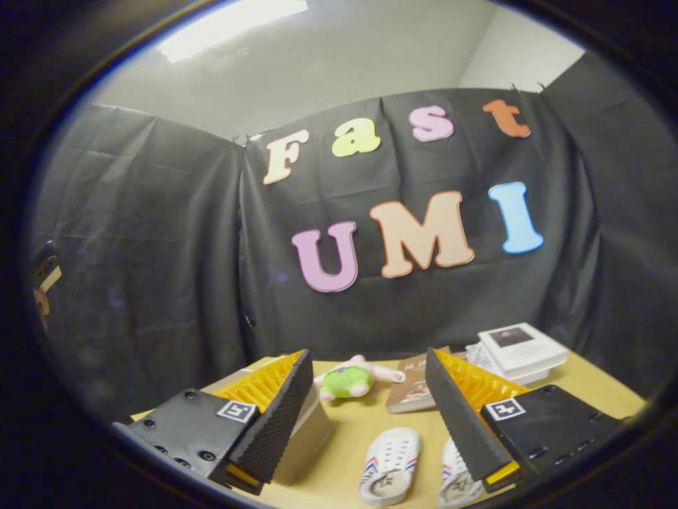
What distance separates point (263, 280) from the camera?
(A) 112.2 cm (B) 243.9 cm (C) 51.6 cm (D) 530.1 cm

A

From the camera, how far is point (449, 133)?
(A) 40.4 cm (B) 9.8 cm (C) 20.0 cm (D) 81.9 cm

D

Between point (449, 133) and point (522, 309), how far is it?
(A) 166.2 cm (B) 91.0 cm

B

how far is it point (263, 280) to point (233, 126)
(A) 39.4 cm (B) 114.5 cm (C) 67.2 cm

B

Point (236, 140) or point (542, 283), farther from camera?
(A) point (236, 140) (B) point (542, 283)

A

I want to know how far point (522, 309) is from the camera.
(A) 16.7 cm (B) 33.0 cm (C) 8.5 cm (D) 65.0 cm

D

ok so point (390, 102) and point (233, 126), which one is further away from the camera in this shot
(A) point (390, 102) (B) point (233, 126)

B

